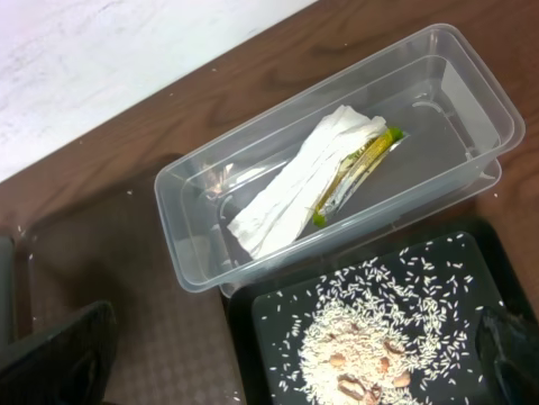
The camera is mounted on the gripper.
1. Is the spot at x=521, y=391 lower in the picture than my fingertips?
Yes.
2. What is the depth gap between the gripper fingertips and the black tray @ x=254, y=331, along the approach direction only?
~23.4 centimeters.
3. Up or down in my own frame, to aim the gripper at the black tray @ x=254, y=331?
Down.
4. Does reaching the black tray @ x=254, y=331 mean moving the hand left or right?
Left.
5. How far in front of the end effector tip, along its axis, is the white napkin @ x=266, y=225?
~28.8 centimeters.
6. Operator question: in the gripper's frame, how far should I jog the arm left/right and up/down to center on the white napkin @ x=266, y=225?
Left 3.0 centimeters and down 12.3 centimeters.
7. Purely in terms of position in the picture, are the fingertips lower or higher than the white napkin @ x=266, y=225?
Lower.
